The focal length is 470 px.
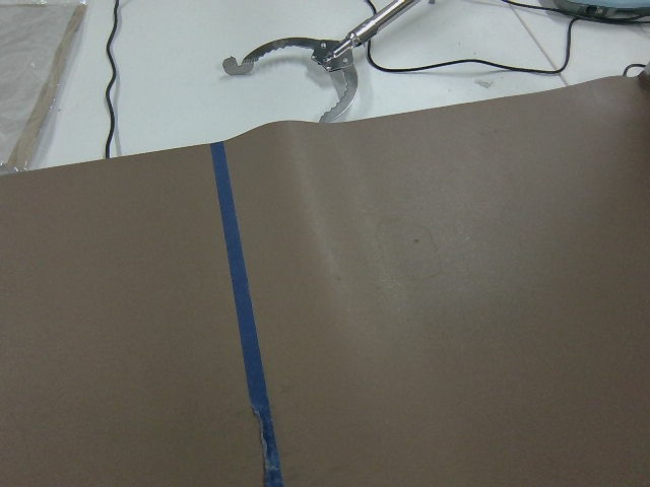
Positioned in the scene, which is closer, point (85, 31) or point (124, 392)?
point (124, 392)

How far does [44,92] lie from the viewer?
519 mm

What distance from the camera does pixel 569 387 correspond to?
0.27m

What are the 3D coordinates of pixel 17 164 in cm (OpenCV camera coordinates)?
(-30.4, -8.1, 46.5)

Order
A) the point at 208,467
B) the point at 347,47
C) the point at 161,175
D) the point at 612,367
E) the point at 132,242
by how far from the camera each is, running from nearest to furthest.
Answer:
the point at 208,467, the point at 612,367, the point at 132,242, the point at 161,175, the point at 347,47

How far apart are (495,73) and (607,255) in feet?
1.09

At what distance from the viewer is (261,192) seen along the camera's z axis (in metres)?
0.34

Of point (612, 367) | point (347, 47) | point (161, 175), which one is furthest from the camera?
point (347, 47)

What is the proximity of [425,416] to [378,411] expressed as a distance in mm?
26

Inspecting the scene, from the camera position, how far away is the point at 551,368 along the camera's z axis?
0.28m

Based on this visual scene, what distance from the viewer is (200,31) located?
0.59 m

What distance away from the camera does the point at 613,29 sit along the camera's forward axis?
61.7 cm

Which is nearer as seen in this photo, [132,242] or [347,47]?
[132,242]

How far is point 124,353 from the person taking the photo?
277 millimetres

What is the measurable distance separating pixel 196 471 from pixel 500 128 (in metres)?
0.32

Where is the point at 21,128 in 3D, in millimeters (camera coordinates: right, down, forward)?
(-316, -123, 490)

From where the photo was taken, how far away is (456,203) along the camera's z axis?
1.109 feet

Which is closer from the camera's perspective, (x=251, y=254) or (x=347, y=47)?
(x=251, y=254)

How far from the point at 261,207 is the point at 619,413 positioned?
253 millimetres

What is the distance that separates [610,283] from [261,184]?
245mm

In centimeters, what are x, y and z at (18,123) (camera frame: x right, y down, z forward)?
(-32.2, -12.9, 49.3)

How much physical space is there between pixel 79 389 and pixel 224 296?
3.75 inches

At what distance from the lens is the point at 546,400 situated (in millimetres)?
270
